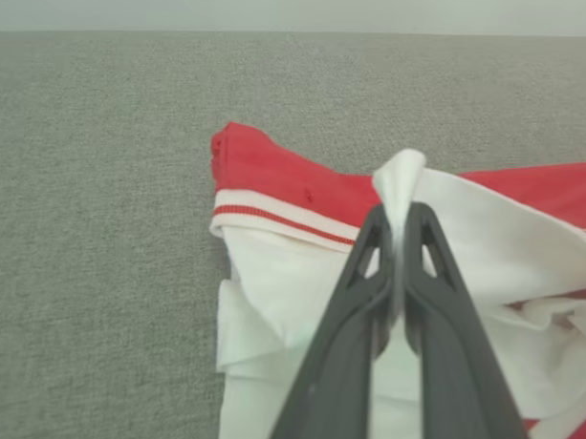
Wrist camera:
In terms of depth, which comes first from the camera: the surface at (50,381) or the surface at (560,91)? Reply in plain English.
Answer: Between the surface at (50,381) and the surface at (560,91), the one closer to the camera is the surface at (50,381).
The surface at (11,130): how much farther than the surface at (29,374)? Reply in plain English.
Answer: The front-to-back separation from the surface at (29,374) back to the surface at (11,130) is 0.090 meters.
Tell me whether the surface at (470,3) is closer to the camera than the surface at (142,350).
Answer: No.
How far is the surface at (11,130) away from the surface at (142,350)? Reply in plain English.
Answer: The Euclidean distance from the surface at (11,130) to the surface at (142,350) measures 0.151 meters.
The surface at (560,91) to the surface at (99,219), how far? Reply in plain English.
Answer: The direct distance between the surface at (560,91) and the surface at (99,219) works out to 0.308 meters.
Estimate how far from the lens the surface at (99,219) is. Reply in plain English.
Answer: The scene depth at the surface at (99,219) is 0.208 meters.
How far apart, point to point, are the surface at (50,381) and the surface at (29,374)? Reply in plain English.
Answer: Taking depth into account, the surface at (50,381) and the surface at (29,374) are 0.007 meters apart.
